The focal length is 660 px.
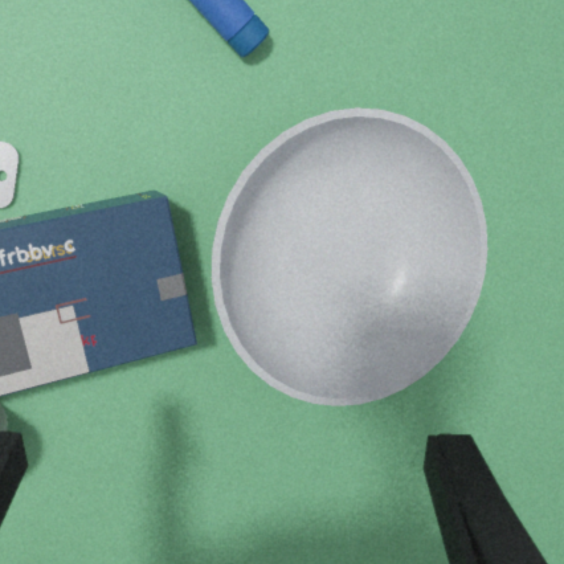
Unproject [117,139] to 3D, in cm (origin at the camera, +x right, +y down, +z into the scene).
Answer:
(-6.3, -5.4, 24.8)

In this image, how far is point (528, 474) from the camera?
348 mm

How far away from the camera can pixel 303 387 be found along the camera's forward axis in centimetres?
26.1

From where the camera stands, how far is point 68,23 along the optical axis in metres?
0.235

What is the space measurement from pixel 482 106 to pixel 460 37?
0.032 m

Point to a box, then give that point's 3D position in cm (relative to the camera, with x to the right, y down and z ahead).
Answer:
(37, 299), at (-8.2, 0.6, 22.0)

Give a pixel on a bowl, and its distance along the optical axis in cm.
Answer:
(348,257), 28.6 cm

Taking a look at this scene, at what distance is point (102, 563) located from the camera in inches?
11.06

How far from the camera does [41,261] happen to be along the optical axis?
0.713ft

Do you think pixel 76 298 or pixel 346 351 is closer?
pixel 76 298

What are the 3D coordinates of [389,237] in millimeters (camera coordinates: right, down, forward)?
(47, -20, 290)

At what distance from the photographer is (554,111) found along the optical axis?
310 mm

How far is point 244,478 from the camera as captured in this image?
0.968 feet

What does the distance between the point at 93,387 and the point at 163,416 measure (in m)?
0.032

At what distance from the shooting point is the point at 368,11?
0.271 m

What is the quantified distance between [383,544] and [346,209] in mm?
167

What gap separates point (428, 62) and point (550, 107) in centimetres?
6.8
